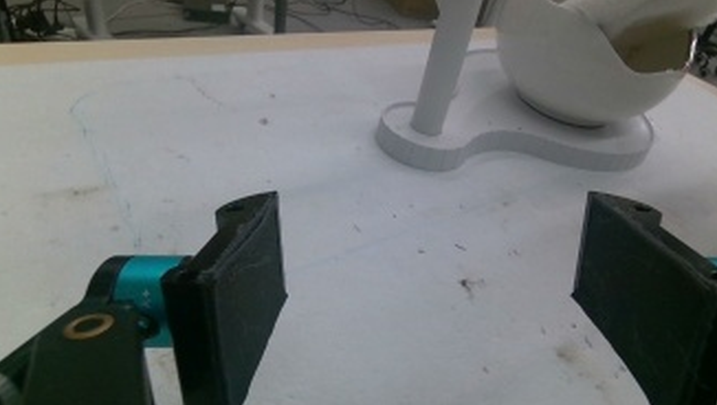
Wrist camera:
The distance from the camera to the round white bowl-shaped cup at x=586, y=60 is 289 millimeters.
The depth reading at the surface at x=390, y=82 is 369 millimeters.
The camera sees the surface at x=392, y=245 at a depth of 226 millimeters.
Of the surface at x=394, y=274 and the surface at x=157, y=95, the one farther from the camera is the surface at x=157, y=95.
